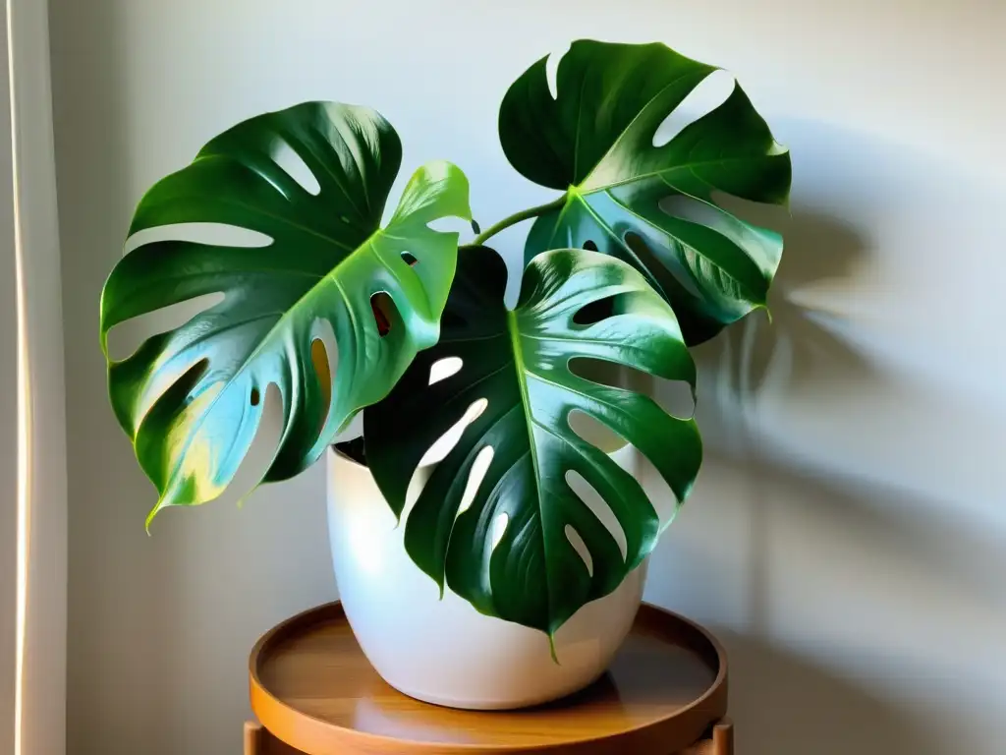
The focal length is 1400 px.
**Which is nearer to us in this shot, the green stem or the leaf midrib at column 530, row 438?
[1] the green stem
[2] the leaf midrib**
2

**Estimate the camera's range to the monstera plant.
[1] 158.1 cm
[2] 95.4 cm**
2

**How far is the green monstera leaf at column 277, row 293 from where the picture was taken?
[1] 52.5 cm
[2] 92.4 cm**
2

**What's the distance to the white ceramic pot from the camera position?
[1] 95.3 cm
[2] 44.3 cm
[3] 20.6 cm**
1

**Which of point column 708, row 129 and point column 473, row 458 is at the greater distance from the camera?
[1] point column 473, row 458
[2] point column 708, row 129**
2

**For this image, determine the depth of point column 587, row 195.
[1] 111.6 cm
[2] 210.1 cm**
1

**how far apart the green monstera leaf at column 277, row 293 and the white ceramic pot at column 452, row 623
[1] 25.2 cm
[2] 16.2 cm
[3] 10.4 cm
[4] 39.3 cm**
1

